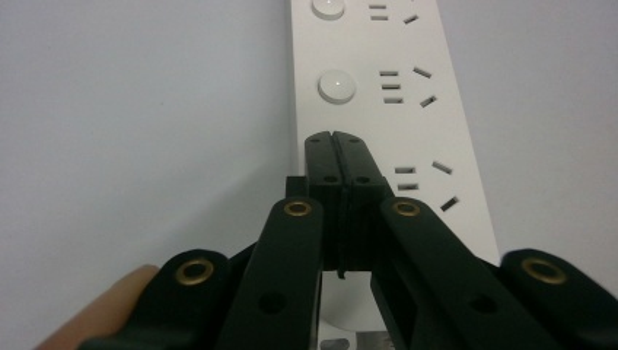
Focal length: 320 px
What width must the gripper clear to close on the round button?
1.6 centimeters
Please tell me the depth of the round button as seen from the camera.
12.6 centimeters
